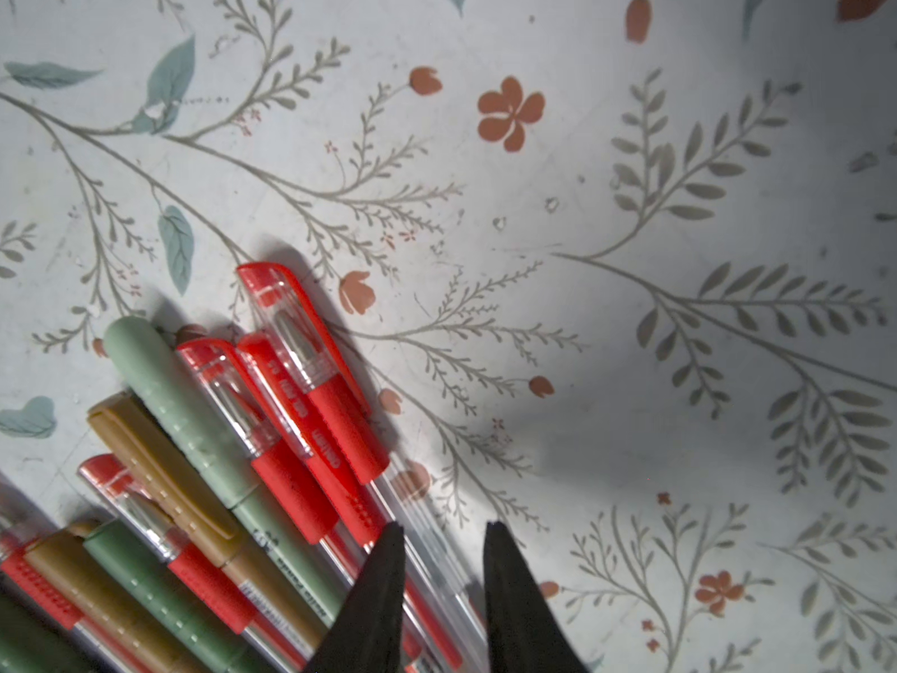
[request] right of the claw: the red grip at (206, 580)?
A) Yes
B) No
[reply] B)
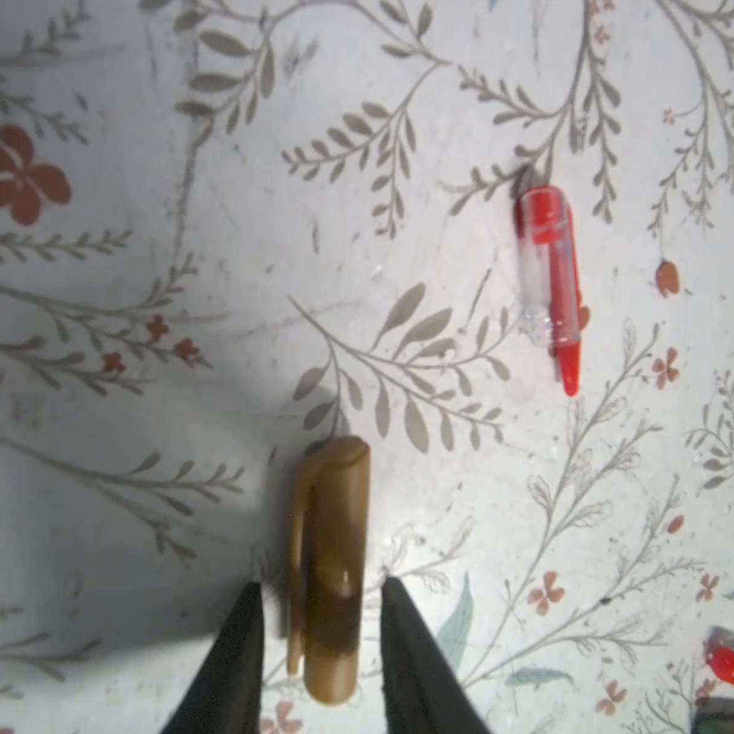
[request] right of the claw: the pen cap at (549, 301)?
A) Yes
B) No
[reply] A)
